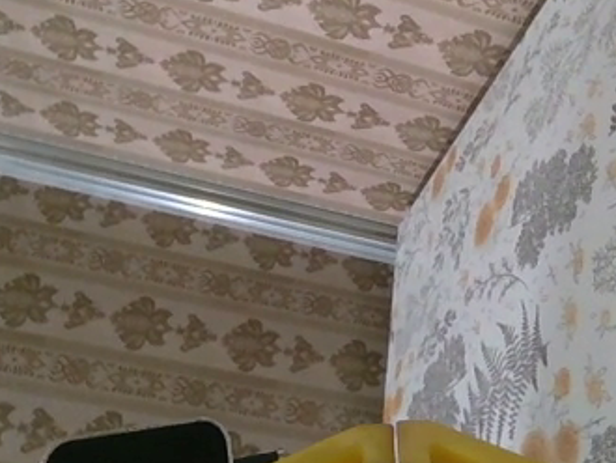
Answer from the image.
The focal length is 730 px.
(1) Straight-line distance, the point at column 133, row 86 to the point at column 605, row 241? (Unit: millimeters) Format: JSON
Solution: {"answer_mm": 589}
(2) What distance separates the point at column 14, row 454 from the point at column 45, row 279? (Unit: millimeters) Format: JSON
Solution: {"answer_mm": 203}
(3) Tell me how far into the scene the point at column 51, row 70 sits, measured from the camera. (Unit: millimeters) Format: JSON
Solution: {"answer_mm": 842}
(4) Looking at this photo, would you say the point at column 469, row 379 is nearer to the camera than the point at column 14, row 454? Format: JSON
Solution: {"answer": true}
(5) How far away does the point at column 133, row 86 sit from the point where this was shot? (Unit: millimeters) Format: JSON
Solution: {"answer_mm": 848}
